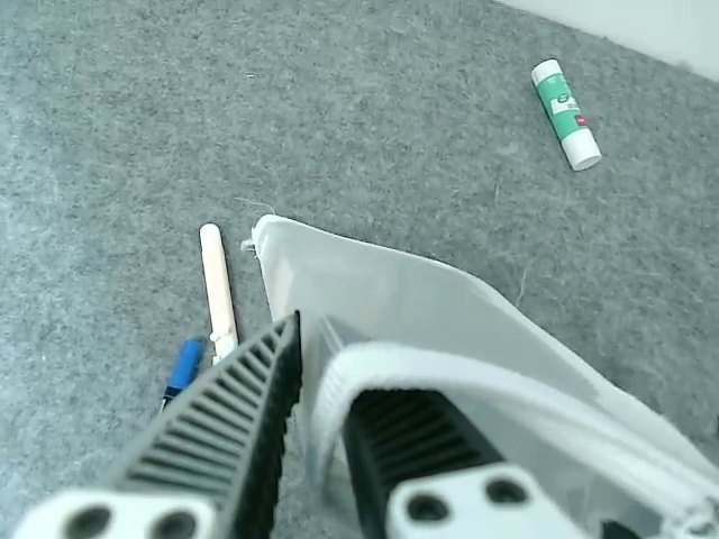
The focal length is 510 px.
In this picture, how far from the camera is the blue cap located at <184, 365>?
It's roughly 299mm from the lens.

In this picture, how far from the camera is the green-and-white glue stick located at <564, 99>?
It's roughly 416mm from the lens.

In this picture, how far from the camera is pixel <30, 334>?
It's roughly 296mm from the lens.

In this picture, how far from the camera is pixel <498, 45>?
It's roughly 432mm from the lens.

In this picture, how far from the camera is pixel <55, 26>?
It's roughly 367mm from the lens.

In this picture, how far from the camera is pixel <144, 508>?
It's roughly 71mm from the lens.

